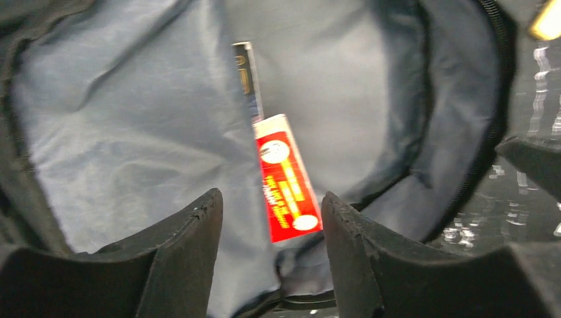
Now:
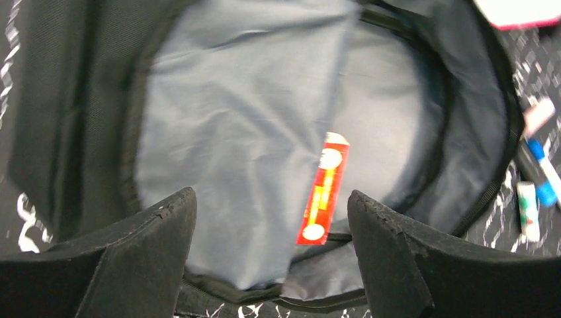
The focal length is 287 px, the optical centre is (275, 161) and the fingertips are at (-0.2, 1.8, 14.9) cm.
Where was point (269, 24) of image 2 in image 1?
[111, 59]
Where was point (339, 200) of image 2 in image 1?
[316, 184]
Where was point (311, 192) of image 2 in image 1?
[265, 198]
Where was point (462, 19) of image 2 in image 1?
out of view
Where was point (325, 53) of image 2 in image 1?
[197, 49]
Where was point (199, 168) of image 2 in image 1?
[132, 226]
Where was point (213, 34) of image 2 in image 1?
[65, 99]
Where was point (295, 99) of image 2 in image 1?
[192, 116]
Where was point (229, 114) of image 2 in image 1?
[133, 164]
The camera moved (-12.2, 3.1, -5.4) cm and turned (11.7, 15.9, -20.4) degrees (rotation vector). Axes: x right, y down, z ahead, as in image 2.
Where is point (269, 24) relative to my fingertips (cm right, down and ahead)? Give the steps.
In image 1: (111, 59)
Lens distortion: small
Corrected for the turn = (111, 59) rotated by (-11.7, -15.9, 20.4) degrees = (49, 36)
Disparity in x = 49 − 269 = -220 px
Pixels from centre = 49 − 275 = -226 px
Depth = (focal length × move right − pixels from centre × move ahead) / disparity = (287 × (-12.2) − (-226) × (-5.4)) / (-220) = (-3501.4 − 1220.4) / (-220) = -4721.8 / (-220) = 21.5 cm
Right of the camera = (x − centre x) × depth / focal length = (269 − 275) × 21.5 / 287 = -0.4 cm
Down from the camera = (y − centre y) × depth / focal length = (24 − 161) × 21.5 / 287 = -10.3 cm
From the fingertips = (right, down, depth) − fingertips = (-0.4, -10.3, 21.5) − (-0.2, 1.8, 14.9) = (-0.2, -12.1, 6.6) cm
If I closed now, would that point be between the fingertips? no
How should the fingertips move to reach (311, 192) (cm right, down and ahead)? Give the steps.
In image 1: (265, 198)
Lens distortion: small
Corrected for the turn = (265, 198) rotated by (-11.7, -15.9, 20.4) degrees = (156, 241)
Disparity in x = 156 − 311 = -155 px
Pixels from centre = 156 − 275 = -119 px
Depth = (focal length × move right − pixels from centre × move ahead) / disparity = (287 × (-12.2) − (-119) × (-5.4)) / (-155) = (-3501.4 − 642.6) / (-155) = -4144 / (-155) = 26.7 cm
Right of the camera = (x − centre x) × depth / focal length = (311 − 275) × 26.7 / 287 = 3.3 cm
Down from the camera = (y − centre y) × depth / focal length = (192 − 161) × 26.7 / 287 = 2.9 cm
From the fingertips = (right, down, depth) − fingertips = (3.3, 2.9, 26.7) − (-0.2, 1.8, 14.9) = (3.5, 1.1, 11.8) cm
If I closed now, would that point be between the fingertips? no
